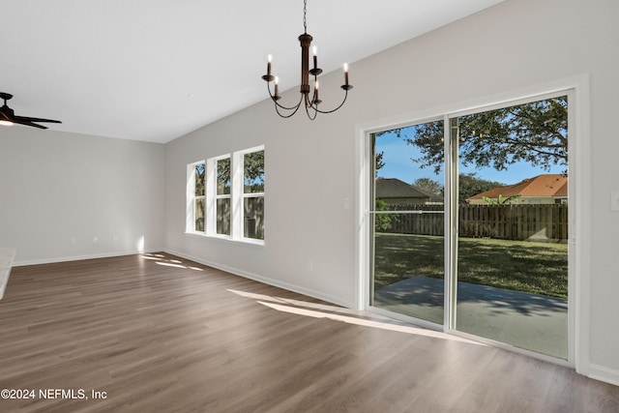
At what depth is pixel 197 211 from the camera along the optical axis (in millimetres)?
7020

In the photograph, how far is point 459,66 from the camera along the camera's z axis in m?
2.75

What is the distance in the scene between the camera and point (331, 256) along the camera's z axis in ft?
12.5

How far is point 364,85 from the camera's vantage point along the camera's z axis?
11.4ft

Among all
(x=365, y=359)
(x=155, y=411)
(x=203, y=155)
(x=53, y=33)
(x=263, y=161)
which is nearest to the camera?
(x=155, y=411)

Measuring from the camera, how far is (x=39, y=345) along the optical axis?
2.62m

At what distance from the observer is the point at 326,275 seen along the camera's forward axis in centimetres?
387

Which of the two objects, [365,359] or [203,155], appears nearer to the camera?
[365,359]

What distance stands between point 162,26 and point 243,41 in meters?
0.71

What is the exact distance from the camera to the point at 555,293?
7.82 ft

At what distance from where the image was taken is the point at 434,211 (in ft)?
9.94

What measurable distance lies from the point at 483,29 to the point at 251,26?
6.47 feet

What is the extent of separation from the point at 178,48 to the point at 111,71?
1120 mm

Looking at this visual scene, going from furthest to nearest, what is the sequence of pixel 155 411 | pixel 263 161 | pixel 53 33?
pixel 263 161, pixel 53 33, pixel 155 411

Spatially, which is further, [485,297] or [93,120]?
[93,120]

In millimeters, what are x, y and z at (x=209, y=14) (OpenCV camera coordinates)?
(-831, -1599, 2604)

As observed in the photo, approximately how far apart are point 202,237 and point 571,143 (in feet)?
19.3

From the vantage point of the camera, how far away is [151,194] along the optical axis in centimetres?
779

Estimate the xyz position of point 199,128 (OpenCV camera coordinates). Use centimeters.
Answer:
(-228, -163, 652)

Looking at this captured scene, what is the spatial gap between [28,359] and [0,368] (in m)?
0.16

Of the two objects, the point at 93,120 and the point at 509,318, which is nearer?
the point at 509,318

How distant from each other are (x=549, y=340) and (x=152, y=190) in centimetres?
803

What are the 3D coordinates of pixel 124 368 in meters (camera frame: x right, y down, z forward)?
(-1.33, 1.17, 2.25)
